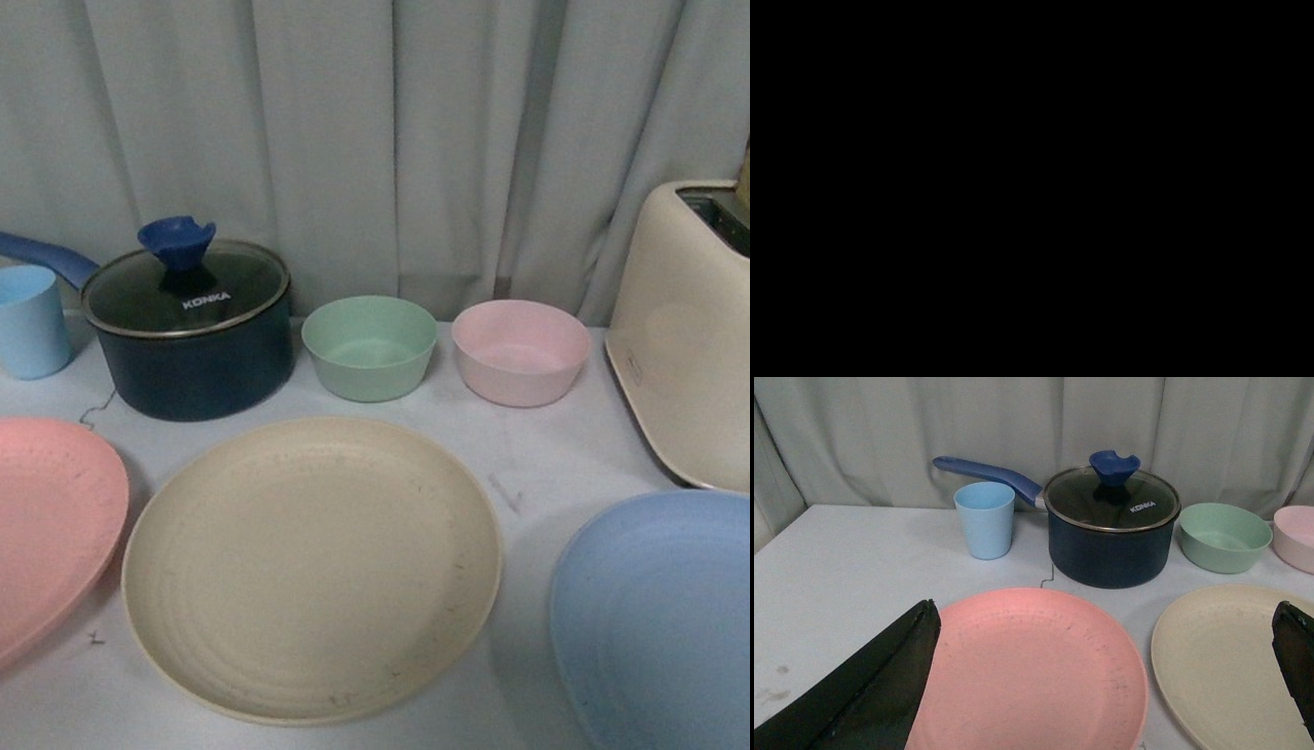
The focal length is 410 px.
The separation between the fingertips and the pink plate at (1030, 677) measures three hundred twenty-one millimetres.
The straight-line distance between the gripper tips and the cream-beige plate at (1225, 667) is three hundred fifty-two millimetres.
